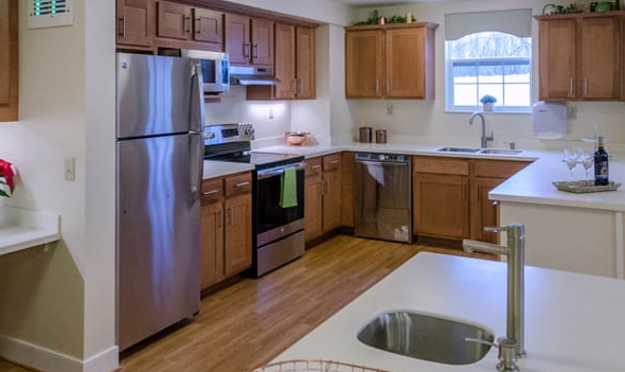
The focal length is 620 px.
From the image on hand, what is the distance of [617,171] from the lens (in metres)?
4.27

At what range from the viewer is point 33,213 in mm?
3283

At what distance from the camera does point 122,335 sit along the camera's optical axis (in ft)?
11.1

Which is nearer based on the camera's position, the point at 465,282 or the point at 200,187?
the point at 465,282

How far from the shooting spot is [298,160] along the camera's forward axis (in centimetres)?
541

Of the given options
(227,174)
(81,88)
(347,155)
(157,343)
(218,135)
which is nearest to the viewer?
(81,88)

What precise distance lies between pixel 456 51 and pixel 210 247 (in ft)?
11.5

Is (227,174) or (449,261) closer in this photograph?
(449,261)

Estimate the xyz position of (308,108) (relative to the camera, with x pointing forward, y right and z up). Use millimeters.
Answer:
(6552, -35, 802)

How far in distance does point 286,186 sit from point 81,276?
2282mm

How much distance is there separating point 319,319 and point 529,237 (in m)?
1.44

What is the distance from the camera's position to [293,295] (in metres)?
4.52

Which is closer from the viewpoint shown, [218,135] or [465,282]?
[465,282]

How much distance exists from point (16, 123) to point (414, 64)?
4.02m

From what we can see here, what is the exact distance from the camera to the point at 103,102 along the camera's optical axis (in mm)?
3164

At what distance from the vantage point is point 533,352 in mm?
1397

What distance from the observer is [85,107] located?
307 cm

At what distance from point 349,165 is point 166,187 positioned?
299 centimetres

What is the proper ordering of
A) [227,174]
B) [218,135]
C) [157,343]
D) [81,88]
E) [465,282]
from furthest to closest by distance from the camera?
[218,135] > [227,174] > [157,343] > [81,88] > [465,282]

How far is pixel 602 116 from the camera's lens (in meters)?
5.72

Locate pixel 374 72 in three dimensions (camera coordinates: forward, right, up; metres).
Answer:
(6.51, 0.65, 1.17)

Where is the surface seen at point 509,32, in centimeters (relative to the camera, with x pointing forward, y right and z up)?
(610, 191, 149)

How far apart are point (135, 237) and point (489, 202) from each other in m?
3.41
